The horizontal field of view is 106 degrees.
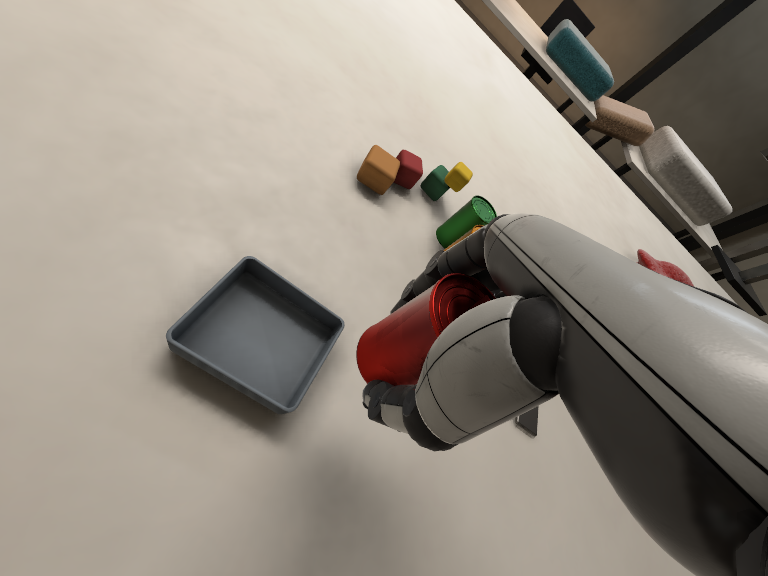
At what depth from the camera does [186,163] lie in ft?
1.24

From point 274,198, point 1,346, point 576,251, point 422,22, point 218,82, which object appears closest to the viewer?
point 576,251

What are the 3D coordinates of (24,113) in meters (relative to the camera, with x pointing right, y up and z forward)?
(-0.383, 0.186, 0.310)

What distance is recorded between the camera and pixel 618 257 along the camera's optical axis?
93 mm

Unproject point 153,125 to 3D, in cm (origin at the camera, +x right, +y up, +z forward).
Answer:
(-29.8, 21.0, 37.7)

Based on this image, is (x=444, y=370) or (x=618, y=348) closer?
(x=618, y=348)

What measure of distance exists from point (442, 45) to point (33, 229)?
1229 millimetres

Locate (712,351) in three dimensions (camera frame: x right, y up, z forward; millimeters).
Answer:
(68, -13, 60)

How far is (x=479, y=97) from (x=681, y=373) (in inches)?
47.21

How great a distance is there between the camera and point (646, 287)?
0.08m

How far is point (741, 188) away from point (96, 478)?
7.89 metres

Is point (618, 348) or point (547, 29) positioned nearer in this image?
point (618, 348)

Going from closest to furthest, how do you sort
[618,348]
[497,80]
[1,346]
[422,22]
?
1. [618,348]
2. [1,346]
3. [422,22]
4. [497,80]

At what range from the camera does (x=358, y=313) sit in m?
0.42

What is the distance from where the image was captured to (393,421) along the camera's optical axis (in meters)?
0.16

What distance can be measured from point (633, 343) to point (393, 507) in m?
0.36

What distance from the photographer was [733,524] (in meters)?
0.05

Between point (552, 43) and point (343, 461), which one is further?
point (552, 43)

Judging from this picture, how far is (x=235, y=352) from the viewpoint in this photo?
0.32 meters

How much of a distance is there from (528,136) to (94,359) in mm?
1335

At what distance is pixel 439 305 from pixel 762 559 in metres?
0.13

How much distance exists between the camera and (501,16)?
2.40m

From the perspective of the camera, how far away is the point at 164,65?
0.42 metres
